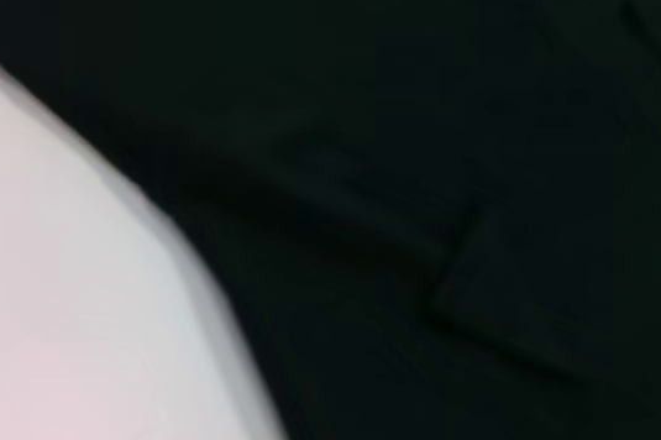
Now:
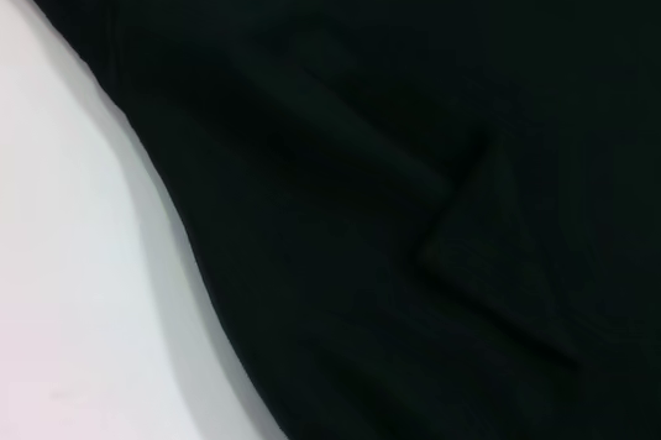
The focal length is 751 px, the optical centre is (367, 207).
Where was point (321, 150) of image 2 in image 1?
[345, 224]
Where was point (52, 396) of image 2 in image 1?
[139, 429]
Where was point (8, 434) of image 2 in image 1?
out of view
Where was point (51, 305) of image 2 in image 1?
[132, 359]
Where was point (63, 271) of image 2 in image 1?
[140, 332]
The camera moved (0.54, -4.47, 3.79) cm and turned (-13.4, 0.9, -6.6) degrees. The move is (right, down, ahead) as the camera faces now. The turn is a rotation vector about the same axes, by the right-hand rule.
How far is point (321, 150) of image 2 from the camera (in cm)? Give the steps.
Match in image 1: (345, 224)
Lens distortion: small
With the camera's turn undone = (345, 224) rotated by (13.4, -0.9, 6.6) degrees = (341, 43)
Parallax in y = 43 - 150 = -107 px
Pixels from centre = 43 - 207 = -164 px
Depth = (focal length × move down - pixels from centre × move ahead) / parallax = (751 × (-4.47) - (-164) × 3.79) / (-107) = (-3356.97 - (-621.56)) / (-107) = -2735.41 / (-107) = 25.6 cm
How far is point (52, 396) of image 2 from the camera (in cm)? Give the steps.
Match in image 1: (139, 429)
Lens distortion: small
With the camera's turn undone = (139, 429) rotated by (13.4, -0.9, 6.6) degrees = (121, 221)
Parallax in y = 221 - 396 = -175 px
Pixels from centre = 221 - 207 = 14 px
Depth = (focal length × move down - pixels from centre × move ahead) / parallax = (751 × (-4.47) - 14 × 3.79) / (-175) = (-3356.97 - 53.06) / (-175) = -3410.03 / (-175) = 19.5 cm
